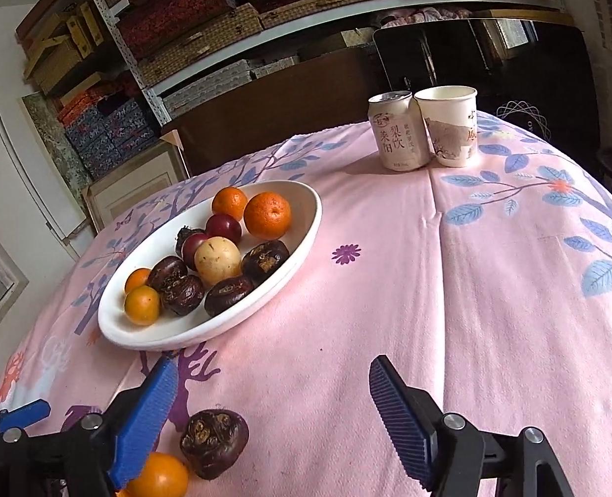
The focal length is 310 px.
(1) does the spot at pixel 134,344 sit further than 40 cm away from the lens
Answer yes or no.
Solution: No
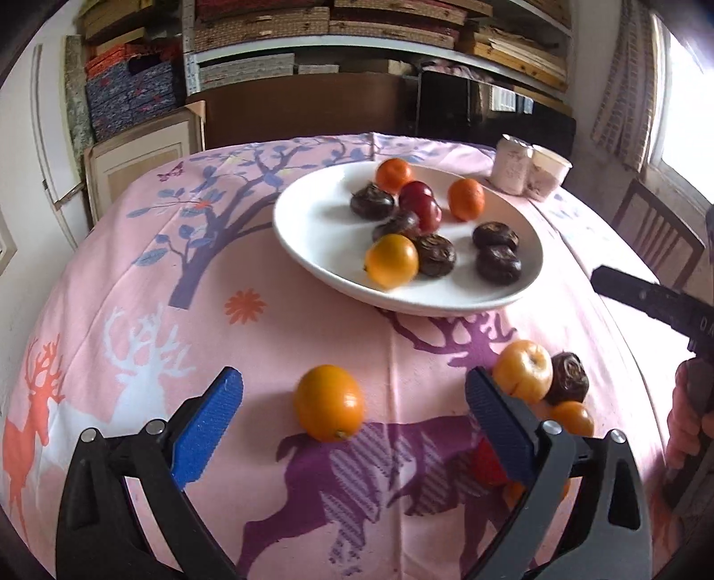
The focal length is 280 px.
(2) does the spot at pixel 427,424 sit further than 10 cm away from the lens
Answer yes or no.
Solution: Yes
